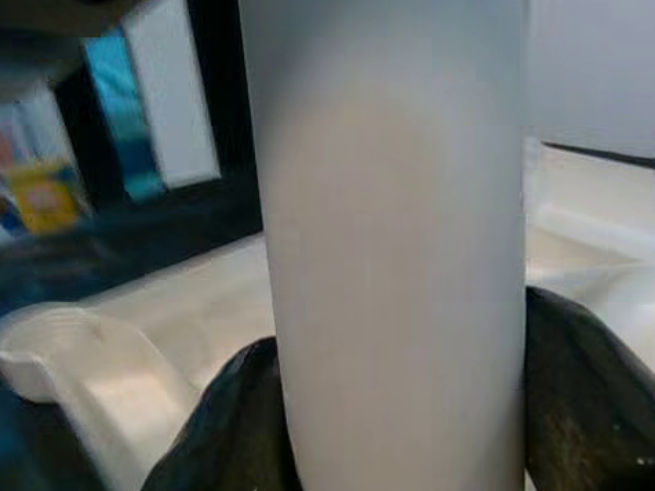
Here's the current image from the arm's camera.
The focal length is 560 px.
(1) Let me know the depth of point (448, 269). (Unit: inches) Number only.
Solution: 2.6
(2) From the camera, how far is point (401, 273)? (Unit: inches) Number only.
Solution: 2.5
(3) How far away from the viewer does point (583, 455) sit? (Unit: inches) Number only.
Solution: 2.4
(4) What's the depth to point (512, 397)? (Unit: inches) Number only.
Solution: 2.8
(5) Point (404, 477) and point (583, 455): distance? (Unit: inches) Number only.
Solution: 0.8
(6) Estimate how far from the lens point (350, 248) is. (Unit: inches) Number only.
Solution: 2.6
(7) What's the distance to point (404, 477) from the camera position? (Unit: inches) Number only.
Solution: 2.7
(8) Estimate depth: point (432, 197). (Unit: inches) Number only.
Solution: 2.5
